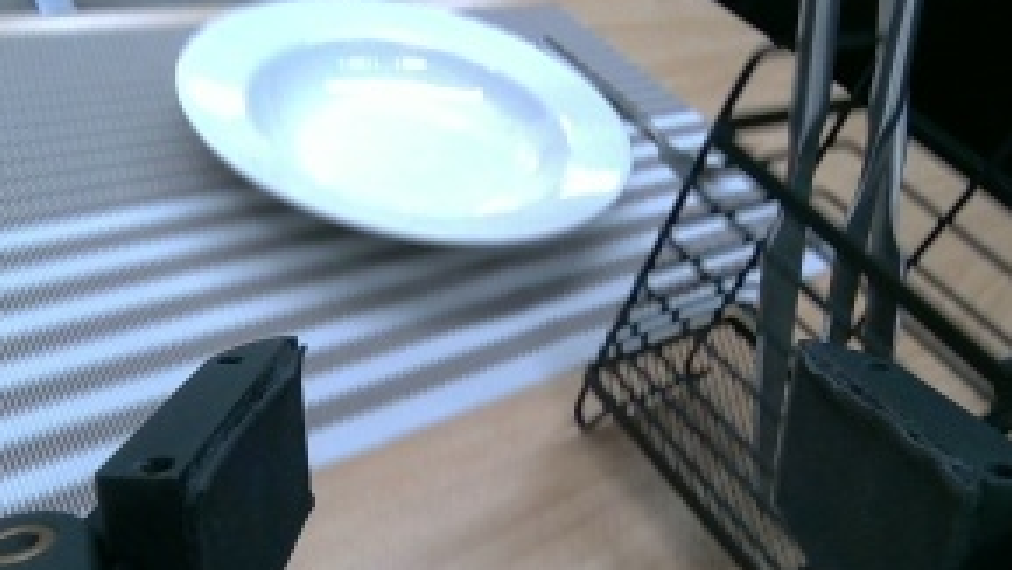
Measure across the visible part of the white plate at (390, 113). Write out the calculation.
Real size ≈ 20.5 cm
Edges: (176, 70), (627, 170)
Size in pixels = √((627 − 176)² + (170 − 70)²) = 462 px
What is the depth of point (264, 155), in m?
0.310
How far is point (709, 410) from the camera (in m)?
0.306
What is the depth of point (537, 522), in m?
0.258
